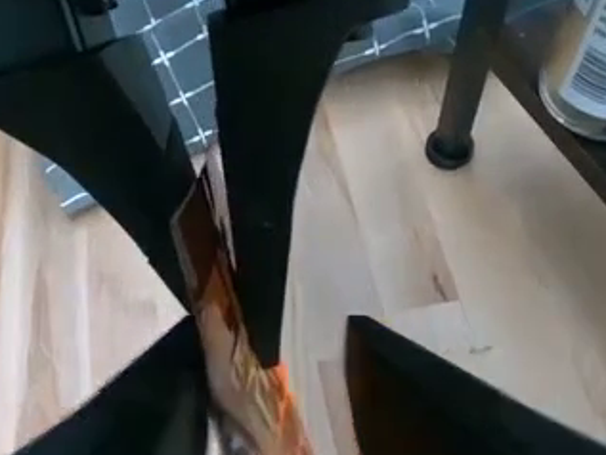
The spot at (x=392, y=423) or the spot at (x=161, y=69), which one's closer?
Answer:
spot at (x=392, y=423)
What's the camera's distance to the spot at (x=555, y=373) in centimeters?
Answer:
34.6
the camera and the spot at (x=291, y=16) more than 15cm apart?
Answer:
No.
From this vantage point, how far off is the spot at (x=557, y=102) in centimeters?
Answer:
27.7
